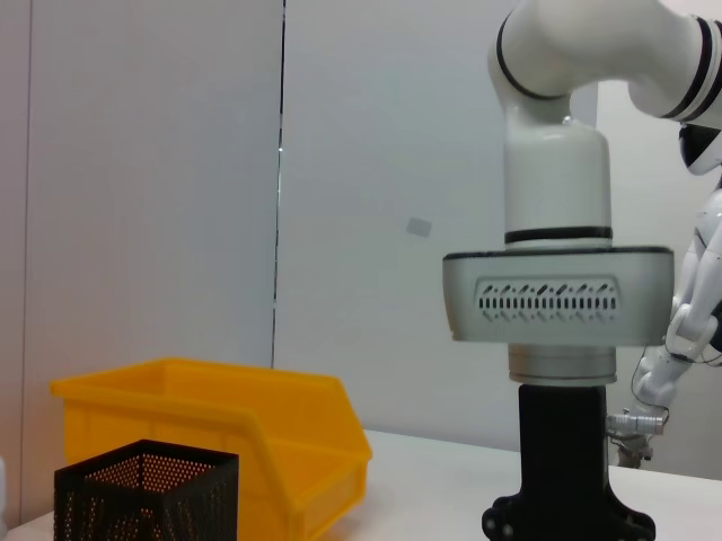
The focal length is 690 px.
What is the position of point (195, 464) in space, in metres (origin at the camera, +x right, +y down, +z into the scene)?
(-0.094, 0.114, 0.411)

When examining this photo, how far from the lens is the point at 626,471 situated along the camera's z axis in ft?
2.447

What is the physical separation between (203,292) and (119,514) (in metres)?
0.449

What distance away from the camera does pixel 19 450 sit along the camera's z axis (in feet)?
1.860

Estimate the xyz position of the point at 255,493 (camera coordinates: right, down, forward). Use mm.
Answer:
(-66, 148, 463)

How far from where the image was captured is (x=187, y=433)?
48.8 cm

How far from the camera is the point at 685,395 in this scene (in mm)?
2290

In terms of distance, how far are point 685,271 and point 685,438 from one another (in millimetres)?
620

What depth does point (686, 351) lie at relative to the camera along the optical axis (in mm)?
1715

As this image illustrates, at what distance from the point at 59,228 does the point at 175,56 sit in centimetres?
24.2

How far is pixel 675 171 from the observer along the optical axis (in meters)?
2.343

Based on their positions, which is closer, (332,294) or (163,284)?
(163,284)

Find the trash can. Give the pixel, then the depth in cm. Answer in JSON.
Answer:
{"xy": [225, 417], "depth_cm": 47.0}

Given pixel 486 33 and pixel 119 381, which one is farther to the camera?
pixel 486 33

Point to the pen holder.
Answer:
(147, 490)

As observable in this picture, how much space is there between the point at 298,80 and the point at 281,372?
46.9 centimetres

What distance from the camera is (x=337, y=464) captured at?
56.8cm

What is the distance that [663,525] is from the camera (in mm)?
604
